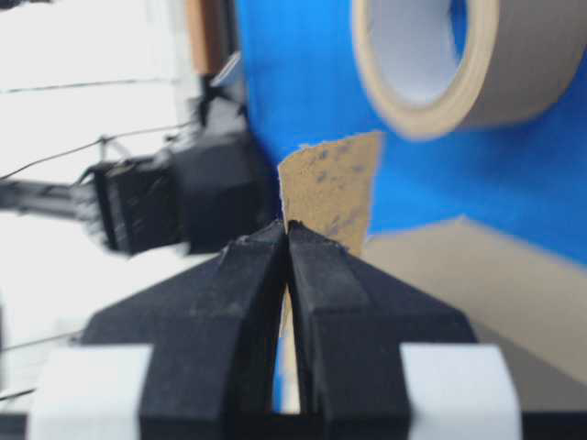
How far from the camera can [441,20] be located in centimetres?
25.3

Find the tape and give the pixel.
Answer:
[332,183]

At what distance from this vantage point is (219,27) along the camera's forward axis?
609 mm

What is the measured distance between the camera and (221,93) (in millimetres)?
616

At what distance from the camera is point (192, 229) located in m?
0.521

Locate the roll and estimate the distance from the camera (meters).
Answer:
(440, 64), 0.251 meters

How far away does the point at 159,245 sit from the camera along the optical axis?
53.6 cm

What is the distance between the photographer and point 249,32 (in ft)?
1.733

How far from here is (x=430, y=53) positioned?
25.1 cm

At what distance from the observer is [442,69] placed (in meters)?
0.250
